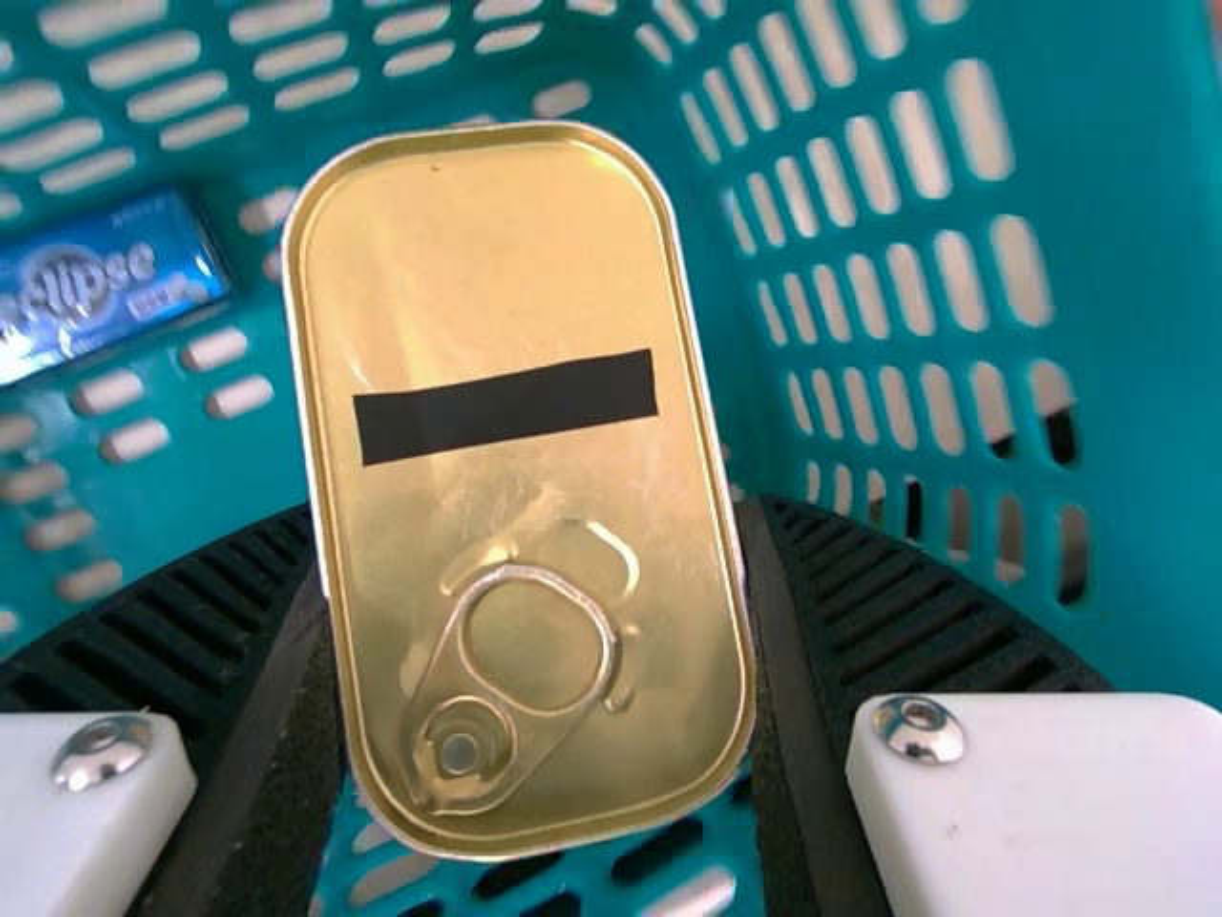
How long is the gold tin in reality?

10.2 cm

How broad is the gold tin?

5.8 cm

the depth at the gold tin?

10.6 cm

